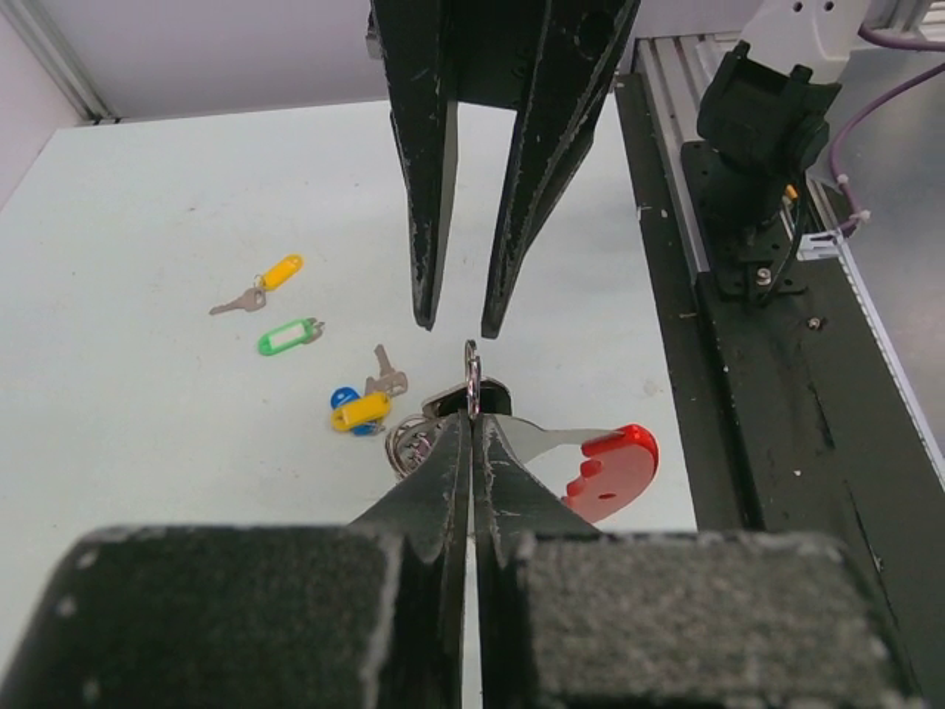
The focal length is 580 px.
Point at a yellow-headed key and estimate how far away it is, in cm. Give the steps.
Location: (372, 406)
Edge pixels: (333, 423), (388, 402)
Size in the image = √((388 - 333)² + (423 - 402)²) = 59 px
True size ≈ 4.6 cm
Distance from the camera = focal length · true size / size in the image = 580 · 4.6 / 59 = 45.2 cm
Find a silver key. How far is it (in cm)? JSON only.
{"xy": [251, 302], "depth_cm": 53.3}
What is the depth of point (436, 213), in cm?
15.3
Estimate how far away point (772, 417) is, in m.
0.418
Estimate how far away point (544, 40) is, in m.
0.131
